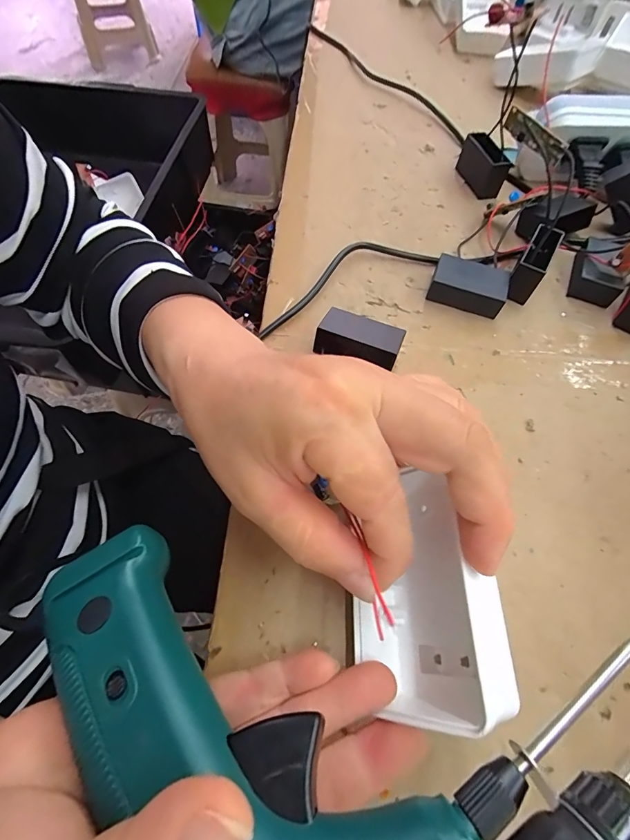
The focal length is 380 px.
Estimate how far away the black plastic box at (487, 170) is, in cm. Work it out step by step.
Endpoints: (464, 140), (500, 189)
Real size ≈ 5.1 cm
Size in the image = √((500 − 464)² + (189 − 140)²) = 61 px
Distance from the camera = focal length × real size / size in the image = 380 × 5.1 / 61 = 31.8 cm
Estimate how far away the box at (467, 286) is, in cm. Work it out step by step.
Endpoints: (432, 277), (506, 299)
Real size ≈ 5.3 cm
Size in the image = √((506 − 432)² + (299 − 277)²) = 77 px
Distance from the camera = focal length × real size / size in the image = 380 × 5.3 / 77 = 26.2 cm
